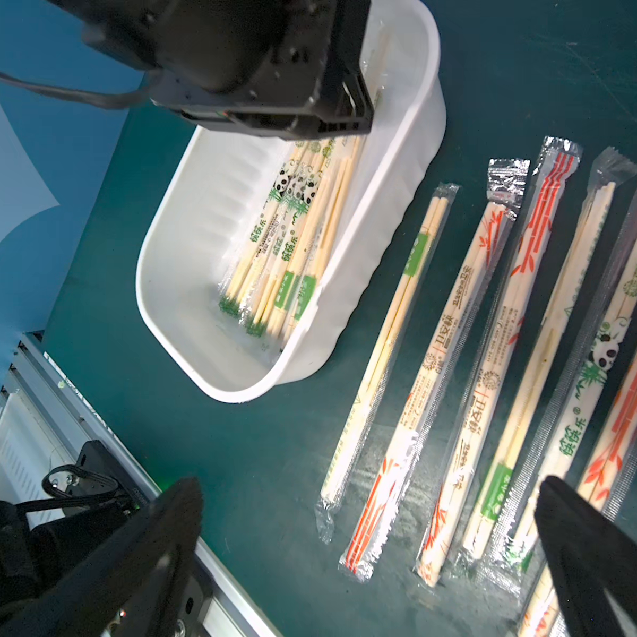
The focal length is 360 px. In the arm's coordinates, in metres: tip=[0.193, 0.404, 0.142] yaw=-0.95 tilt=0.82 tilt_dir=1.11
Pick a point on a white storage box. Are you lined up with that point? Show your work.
White storage box: pixel (229, 166)
Where the gripper would land, going straight down: (460, 450)
Offset right in the picture ≈ -0.169 m
Offset up in the picture ≈ 0.196 m
Picture right, in the arm's axes = (cos(yaw), sin(yaw)) = (cos(-0.95), sin(-0.95)) = (0.582, -0.813)
Picture up, in the arm's axes = (-sin(yaw), cos(yaw)) = (0.813, 0.582)
Move = offset right × picture right + offset up × picture up = -0.169 × (0.582, -0.813) + 0.196 × (0.813, 0.582) = (0.061, 0.251) m
Target = tip + move = (0.193, 0.404) + (0.061, 0.251) = (0.254, 0.655) m
Distance to move = √(0.061² + 0.251²) = 0.258 m
Lined up (within 0.02 m)? 0.258 ≥ 0.02, so no
